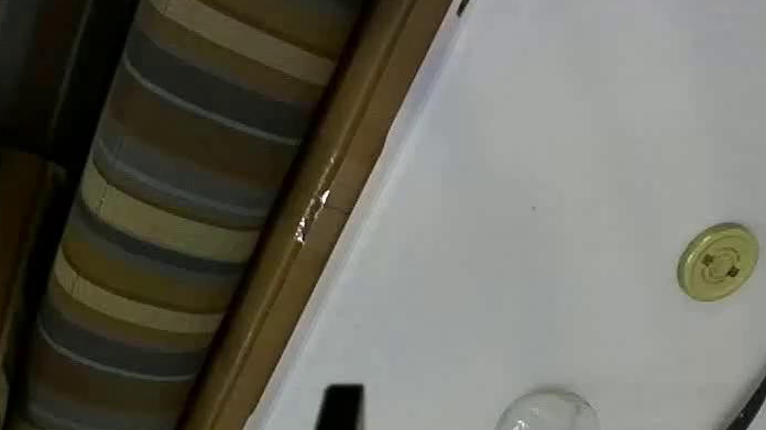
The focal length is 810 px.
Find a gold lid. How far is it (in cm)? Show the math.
Pixel: (722, 251)
Edge pixels: (686, 293), (749, 231)
Apparent size = √((749 − 686)² + (293 − 231)²) = 88 px
True size ≈ 6.7 cm
Distance = focal length × true size / apparent size = 810 × 6.7 / 88 = 61.7 cm
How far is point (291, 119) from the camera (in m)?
0.53
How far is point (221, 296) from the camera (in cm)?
59.2
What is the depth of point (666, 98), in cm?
55.3
